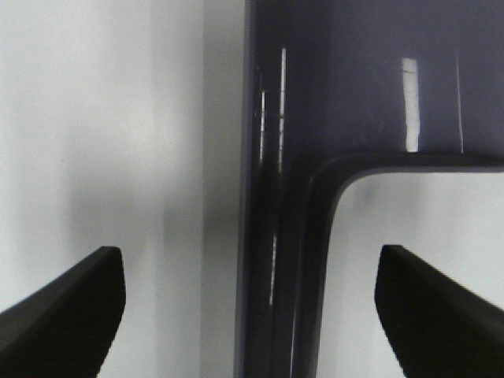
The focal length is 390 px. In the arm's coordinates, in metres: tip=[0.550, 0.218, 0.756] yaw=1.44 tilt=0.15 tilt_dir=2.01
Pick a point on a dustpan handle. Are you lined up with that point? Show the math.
Dustpan handle: at (276, 261)
Going straight down, the gripper lands at: (237, 224)
Offset right in the picture ≈ 0.016 m
Offset up in the picture ≈ -0.016 m
Picture right, in the arm's axes = (cos(yaw), sin(yaw)) = (cos(1.44), sin(1.44)) = (0.130, 0.991)
Picture up, in the arm's axes = (-sin(yaw), cos(yaw)) = (-0.991, 0.130)
Move = offset right · picture right + offset up · picture up = 0.016 · (0.130, 0.991) + (-0.016) · (-0.991, 0.130) = (0.018, 0.014) m
New position = tip + move = (0.550, 0.218) + (0.018, 0.014) = (0.568, 0.232) m
Length of the move = √(0.018² + 0.014²) = 0.023 m
Lined up (within 0.02 m)? 0.023 ≥ 0.02, so no
